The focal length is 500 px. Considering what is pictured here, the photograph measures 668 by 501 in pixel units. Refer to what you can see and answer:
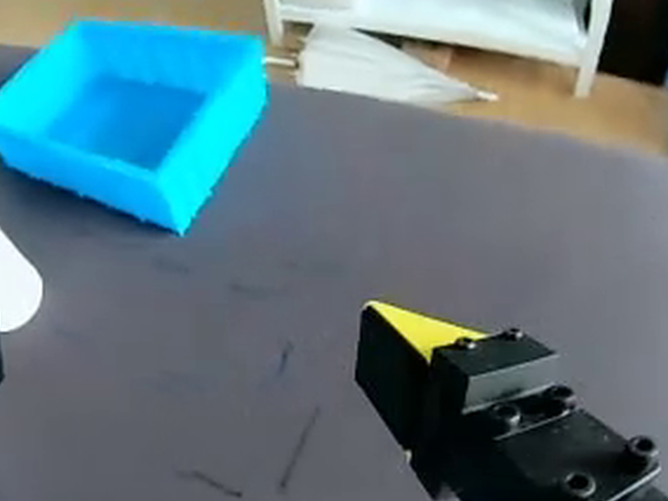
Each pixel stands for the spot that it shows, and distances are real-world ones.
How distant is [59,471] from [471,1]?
175.4 centimetres

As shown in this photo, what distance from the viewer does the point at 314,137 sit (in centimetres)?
42.3

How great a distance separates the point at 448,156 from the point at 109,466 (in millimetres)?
342

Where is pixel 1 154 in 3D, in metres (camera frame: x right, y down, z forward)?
(-0.314, -0.082, 0.391)

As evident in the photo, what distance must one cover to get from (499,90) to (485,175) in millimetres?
1269

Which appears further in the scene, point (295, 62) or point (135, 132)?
point (295, 62)

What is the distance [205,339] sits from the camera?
328 millimetres

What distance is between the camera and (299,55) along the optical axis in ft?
5.003

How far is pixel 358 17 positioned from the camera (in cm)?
152.4

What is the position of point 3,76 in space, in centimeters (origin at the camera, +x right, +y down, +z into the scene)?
(-42.0, -21.4, 50.7)

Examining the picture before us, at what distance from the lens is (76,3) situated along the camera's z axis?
206.3 cm

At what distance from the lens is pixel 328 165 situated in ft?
1.330

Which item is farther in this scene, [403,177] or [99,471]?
[403,177]

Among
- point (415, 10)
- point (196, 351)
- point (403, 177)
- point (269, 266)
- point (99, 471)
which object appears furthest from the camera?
point (415, 10)

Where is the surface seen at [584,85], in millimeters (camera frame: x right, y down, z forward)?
(867, -475, 1452)

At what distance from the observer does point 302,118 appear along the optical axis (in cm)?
43.6

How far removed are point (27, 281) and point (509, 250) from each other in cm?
35.5

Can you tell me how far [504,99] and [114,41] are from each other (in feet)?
4.345

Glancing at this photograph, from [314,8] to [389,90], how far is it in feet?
1.421

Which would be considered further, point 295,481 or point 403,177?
point 403,177

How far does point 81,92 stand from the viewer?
18.20 inches

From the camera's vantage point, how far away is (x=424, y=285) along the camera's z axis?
34.7 centimetres

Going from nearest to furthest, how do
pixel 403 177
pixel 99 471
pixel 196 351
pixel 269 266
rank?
pixel 99 471
pixel 196 351
pixel 269 266
pixel 403 177
